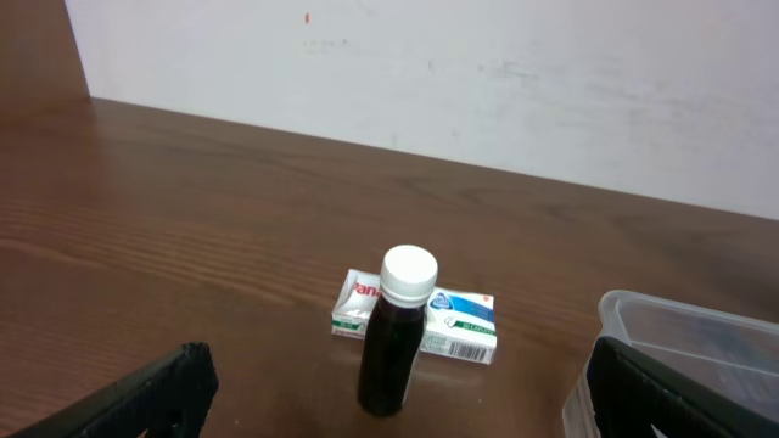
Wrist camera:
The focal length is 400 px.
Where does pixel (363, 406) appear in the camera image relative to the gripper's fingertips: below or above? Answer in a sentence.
Pixel (363, 406) appears below the gripper's fingertips in the camera image.

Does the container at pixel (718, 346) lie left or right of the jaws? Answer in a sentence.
The answer is right.

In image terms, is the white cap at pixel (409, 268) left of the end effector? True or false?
false

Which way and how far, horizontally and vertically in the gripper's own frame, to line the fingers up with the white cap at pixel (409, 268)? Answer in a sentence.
It's 1.0 cm right and 4.2 cm down in the gripper's frame.

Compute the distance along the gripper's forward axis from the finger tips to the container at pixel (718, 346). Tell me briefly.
About 11.5 cm.

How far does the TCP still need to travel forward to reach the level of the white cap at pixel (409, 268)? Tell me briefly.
10.6 cm more.

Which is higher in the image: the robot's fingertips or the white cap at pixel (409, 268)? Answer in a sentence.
In the image, the white cap at pixel (409, 268) appears higher than the robot's fingertips.

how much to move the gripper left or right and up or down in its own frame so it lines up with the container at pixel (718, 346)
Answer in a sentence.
To center the container at pixel (718, 346) on the tool axis, the gripper moves 20.5 cm right and 10.6 cm down.

